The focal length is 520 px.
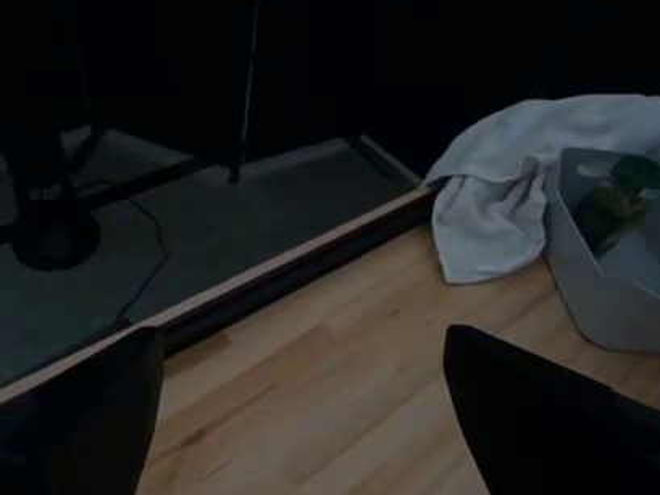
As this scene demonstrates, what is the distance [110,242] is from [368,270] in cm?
126.3

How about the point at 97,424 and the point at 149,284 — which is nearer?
the point at 97,424

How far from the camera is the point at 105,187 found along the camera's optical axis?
1.685 metres

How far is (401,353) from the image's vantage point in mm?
446

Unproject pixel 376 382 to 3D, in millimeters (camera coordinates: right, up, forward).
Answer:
(36, -108, 422)

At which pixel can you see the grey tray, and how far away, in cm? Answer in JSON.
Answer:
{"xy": [646, 297], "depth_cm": 44.2}

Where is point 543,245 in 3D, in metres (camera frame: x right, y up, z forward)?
(0.205, 0.001, 0.539)

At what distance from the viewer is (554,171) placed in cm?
55.5

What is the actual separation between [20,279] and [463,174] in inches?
51.72

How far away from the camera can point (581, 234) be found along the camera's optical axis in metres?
0.524

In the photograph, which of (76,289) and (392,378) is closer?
(392,378)

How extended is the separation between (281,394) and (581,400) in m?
0.341

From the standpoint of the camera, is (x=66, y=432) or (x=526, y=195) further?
(x=526, y=195)

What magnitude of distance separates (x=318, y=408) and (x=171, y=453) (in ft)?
0.372

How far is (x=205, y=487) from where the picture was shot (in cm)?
33.7

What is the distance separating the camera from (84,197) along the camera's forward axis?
1635 millimetres

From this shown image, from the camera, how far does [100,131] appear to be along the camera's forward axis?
1.852 metres

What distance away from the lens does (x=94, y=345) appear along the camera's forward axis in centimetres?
37.9
